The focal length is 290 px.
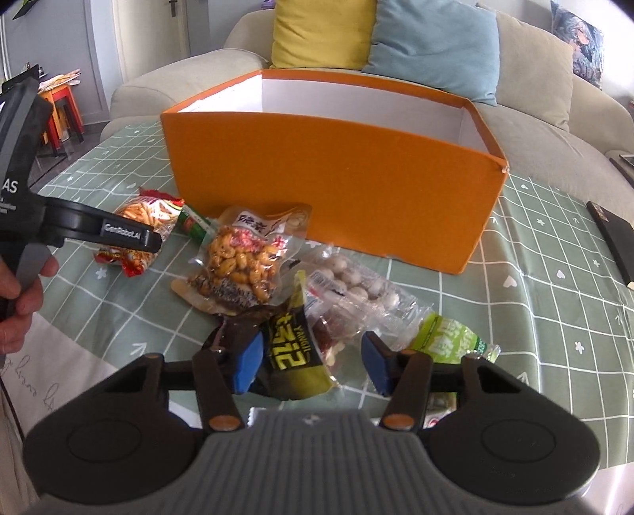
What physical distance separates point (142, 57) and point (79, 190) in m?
2.292

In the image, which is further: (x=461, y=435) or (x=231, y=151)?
(x=231, y=151)

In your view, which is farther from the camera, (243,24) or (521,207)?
(243,24)

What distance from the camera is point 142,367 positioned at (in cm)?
7.5

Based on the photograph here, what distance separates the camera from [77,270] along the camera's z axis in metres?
0.240

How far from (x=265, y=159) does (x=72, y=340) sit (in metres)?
0.228

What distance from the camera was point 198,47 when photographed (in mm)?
2035

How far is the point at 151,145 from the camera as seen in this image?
1.469 feet

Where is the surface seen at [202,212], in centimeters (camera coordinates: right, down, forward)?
(-11.7, -5.8, 29.6)

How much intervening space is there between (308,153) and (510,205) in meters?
0.295

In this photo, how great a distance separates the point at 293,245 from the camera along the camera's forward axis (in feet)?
0.758

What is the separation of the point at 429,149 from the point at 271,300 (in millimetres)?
155

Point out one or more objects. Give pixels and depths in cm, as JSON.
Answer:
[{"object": "light green packet", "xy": [451, 337], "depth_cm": 15.6}, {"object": "box", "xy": [337, 185], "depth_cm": 22.3}]

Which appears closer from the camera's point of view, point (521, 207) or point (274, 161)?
point (274, 161)

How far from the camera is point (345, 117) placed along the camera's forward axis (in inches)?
14.80

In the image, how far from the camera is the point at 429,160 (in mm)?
184

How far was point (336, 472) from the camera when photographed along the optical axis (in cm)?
4.2

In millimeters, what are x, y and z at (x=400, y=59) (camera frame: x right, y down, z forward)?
(272, -650, 732)
